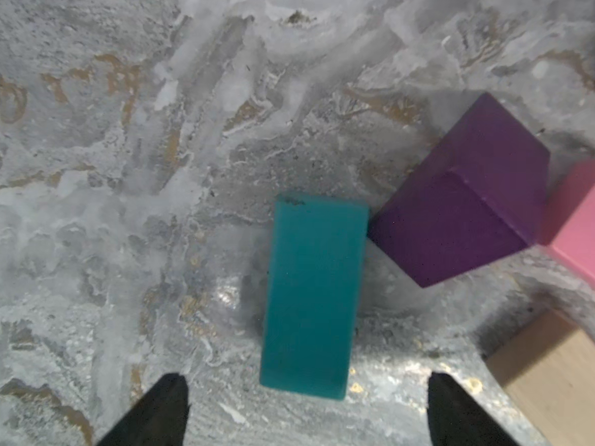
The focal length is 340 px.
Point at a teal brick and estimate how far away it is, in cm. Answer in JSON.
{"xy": [309, 292], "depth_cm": 10.7}
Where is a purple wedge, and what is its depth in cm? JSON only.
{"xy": [461, 198], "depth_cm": 9.0}
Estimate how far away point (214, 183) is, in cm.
12.3
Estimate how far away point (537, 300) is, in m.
0.12
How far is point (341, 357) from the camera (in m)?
0.11
